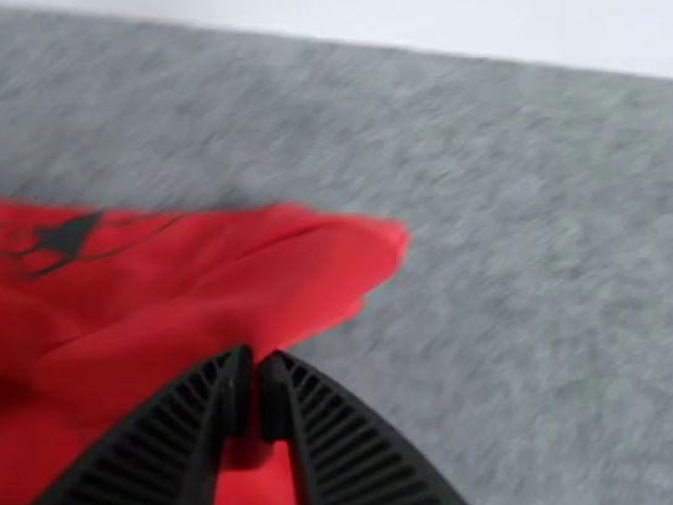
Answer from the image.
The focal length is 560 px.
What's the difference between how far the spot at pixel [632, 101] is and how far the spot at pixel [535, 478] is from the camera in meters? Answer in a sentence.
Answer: That's about 0.100 metres.
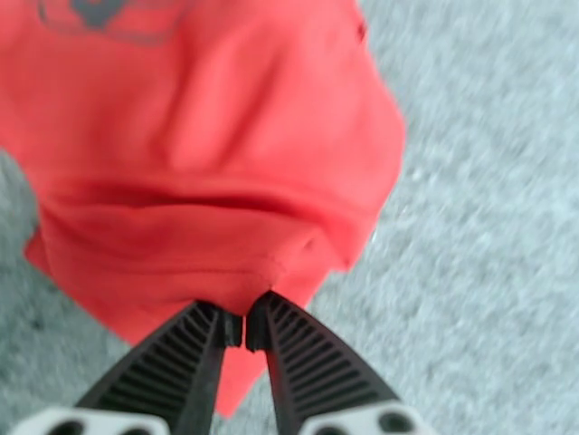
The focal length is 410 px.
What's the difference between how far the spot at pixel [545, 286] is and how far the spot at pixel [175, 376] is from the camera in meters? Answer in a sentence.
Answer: That's about 0.098 metres.
